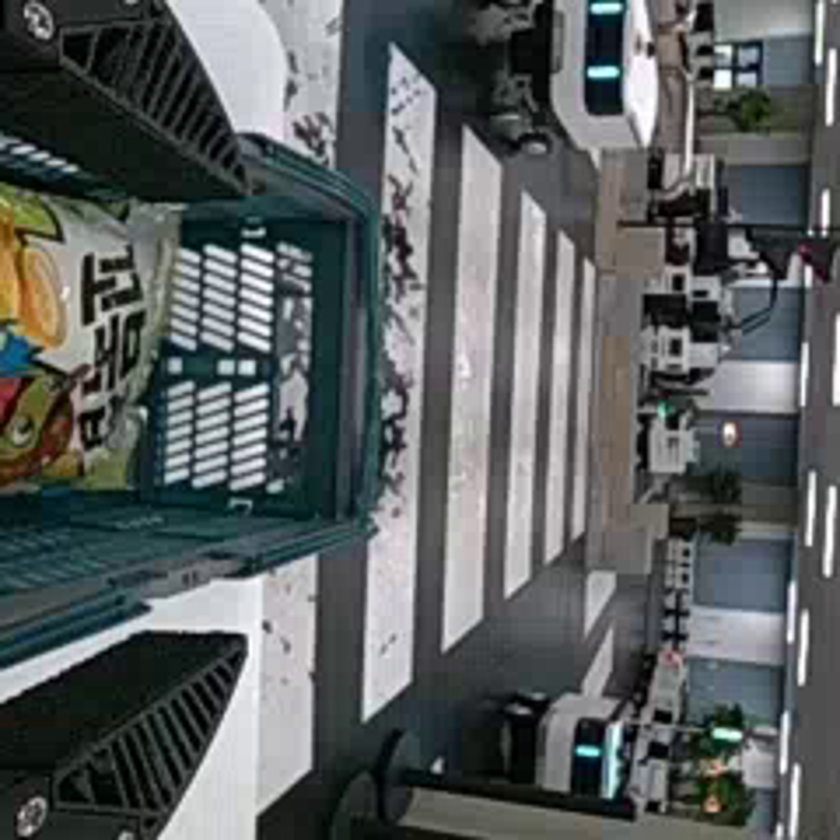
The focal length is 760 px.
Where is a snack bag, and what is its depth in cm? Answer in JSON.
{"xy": [33, 271], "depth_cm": 34.1}
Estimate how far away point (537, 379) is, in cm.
454.8
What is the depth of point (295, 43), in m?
1.938
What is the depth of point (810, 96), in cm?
1255.5
